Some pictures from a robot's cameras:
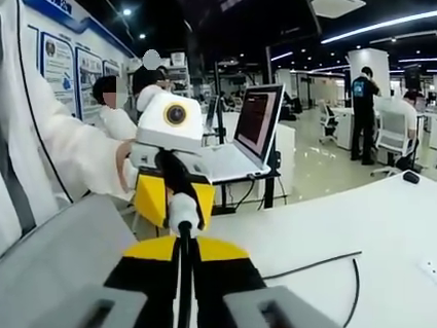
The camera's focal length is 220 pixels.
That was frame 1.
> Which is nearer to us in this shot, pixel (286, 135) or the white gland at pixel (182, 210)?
the white gland at pixel (182, 210)
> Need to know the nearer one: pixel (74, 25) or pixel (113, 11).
pixel (74, 25)
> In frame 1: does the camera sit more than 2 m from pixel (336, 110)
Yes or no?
yes
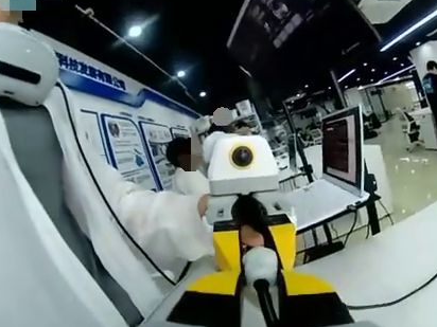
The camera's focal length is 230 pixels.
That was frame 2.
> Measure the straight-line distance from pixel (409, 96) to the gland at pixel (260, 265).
5.95 m
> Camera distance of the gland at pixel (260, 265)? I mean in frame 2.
0.12 m
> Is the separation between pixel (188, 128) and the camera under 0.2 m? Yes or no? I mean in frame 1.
no
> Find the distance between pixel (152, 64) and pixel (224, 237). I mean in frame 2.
3.54 m
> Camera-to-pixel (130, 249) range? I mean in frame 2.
0.29 m
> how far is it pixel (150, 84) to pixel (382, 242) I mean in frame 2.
3.50 m
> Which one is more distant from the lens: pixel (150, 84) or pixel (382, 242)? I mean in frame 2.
pixel (150, 84)
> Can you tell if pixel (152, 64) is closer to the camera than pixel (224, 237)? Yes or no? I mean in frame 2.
no
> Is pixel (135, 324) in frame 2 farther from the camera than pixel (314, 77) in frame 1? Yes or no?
no
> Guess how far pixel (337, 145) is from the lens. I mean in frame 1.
4.00 m
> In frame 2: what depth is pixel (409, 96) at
3.68 m
